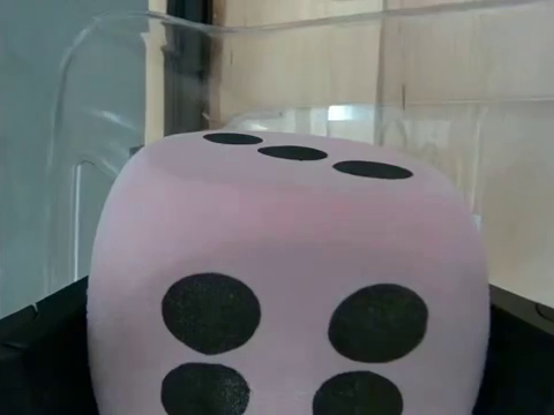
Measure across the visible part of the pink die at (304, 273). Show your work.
True size ≈ 7.1 cm
Endpoints: (91, 273), (485, 273)
Apparent size = 485 - 91 = 394 px
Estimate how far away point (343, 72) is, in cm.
19.4
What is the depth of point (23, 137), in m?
1.430
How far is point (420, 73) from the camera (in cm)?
18.0
